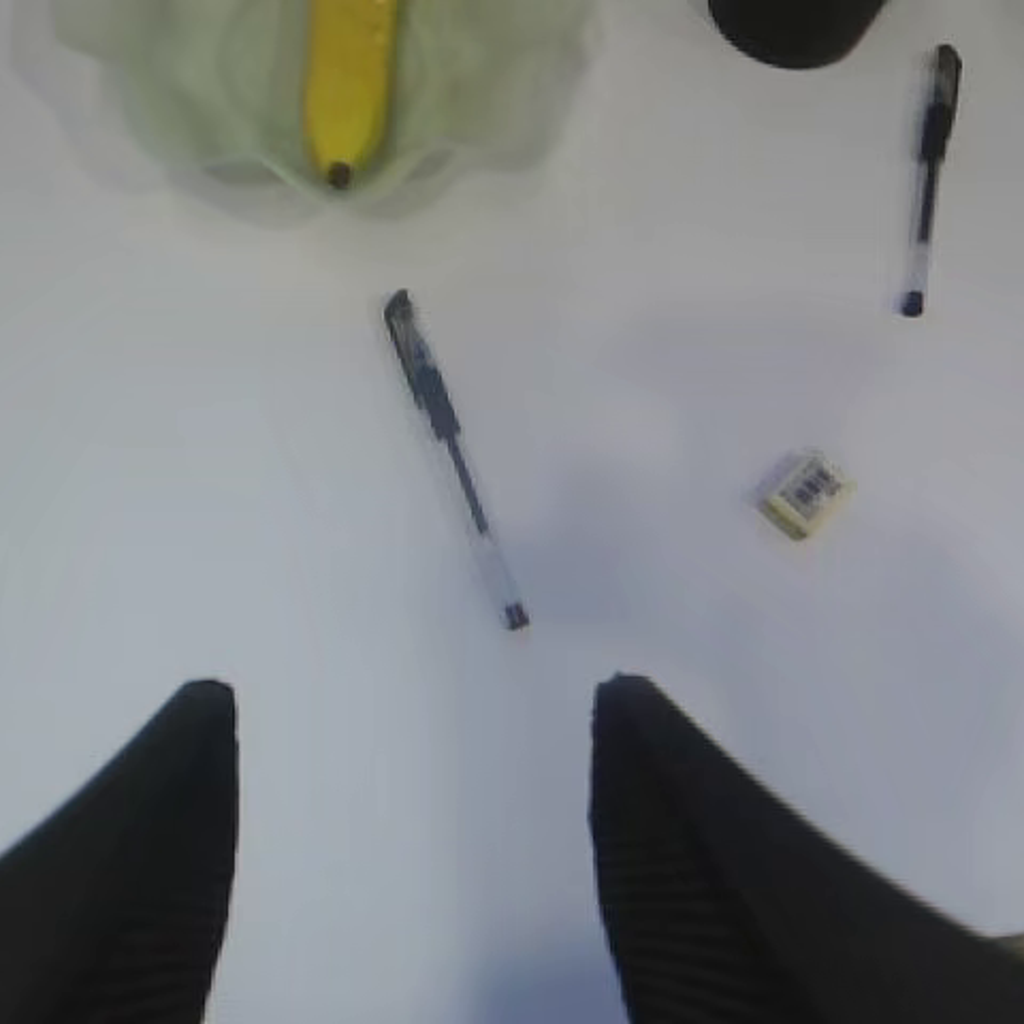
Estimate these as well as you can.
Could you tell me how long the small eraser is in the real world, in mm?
I'd guess 34 mm.
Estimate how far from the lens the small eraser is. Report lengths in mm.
Approximately 423 mm.
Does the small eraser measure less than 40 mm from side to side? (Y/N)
Y.
